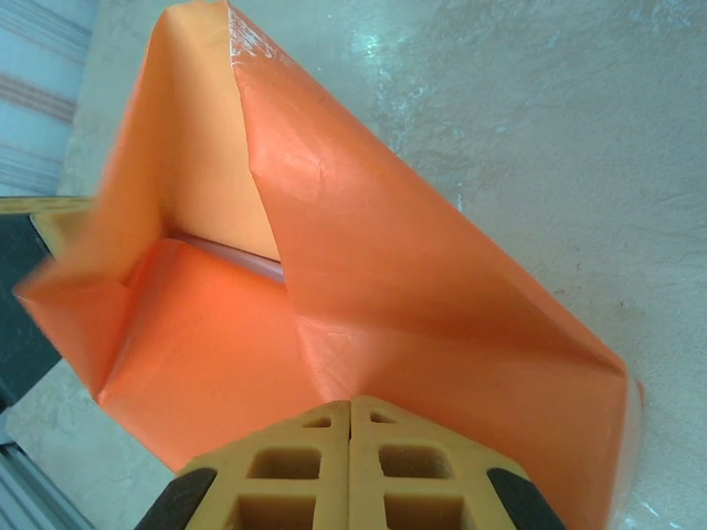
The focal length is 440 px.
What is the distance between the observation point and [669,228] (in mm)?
192

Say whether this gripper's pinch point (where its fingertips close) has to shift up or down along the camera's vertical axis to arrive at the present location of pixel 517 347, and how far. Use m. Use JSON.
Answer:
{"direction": "up", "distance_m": 0.018}

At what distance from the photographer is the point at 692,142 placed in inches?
7.55

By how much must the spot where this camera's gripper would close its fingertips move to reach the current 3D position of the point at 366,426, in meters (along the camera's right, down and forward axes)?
(0.002, -0.005, -0.016)

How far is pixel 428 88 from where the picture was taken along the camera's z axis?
0.273m

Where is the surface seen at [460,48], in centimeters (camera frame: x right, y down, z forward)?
(6.7, -13.1, 26.4)

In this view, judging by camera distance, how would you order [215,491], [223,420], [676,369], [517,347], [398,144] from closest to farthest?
1. [215,491]
2. [517,347]
3. [223,420]
4. [676,369]
5. [398,144]

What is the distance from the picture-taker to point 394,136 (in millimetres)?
282

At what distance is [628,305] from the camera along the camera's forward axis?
19.7 cm

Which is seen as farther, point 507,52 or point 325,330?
point 507,52

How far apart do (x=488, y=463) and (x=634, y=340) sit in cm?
16.7

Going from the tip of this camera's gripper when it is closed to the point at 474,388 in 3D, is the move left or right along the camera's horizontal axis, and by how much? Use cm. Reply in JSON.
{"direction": "right", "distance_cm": 2.3}

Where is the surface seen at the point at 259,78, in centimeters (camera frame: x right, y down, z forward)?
(-1.8, -3.5, 8.3)

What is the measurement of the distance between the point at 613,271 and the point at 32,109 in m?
0.689

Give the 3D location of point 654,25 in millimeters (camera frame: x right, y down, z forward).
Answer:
(145, -113, 206)

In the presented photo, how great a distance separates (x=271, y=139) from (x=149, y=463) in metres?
0.393

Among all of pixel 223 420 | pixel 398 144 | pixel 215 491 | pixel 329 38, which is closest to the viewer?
pixel 215 491

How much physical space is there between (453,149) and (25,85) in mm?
596

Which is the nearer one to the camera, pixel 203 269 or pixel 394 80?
pixel 203 269

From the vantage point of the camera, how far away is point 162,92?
0.096 m

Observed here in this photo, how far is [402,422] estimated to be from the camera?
3.12 inches

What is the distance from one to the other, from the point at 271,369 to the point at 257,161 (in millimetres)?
58

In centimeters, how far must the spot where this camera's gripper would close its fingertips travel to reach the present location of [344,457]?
2.7

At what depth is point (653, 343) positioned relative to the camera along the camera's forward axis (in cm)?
18.9

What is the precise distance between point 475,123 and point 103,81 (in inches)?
19.98

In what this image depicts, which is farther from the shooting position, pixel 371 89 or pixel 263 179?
pixel 371 89

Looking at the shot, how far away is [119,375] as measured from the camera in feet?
0.462
